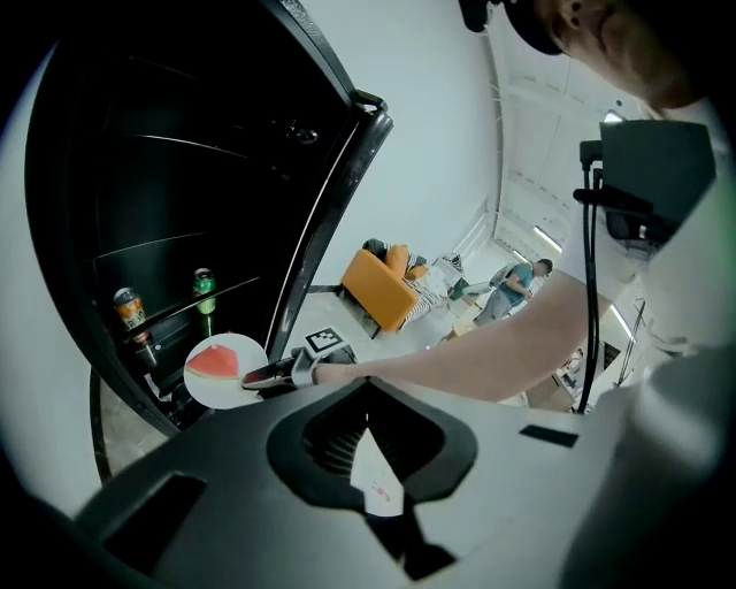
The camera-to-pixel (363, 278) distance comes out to 1.43 metres.
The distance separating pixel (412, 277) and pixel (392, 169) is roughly 1.24 metres.
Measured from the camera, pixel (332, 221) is 0.32 metres away.
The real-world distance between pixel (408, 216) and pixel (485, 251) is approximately 3.65 metres.
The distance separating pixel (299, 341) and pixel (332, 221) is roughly 0.87 metres.
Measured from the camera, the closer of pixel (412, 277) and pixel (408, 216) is pixel (408, 216).
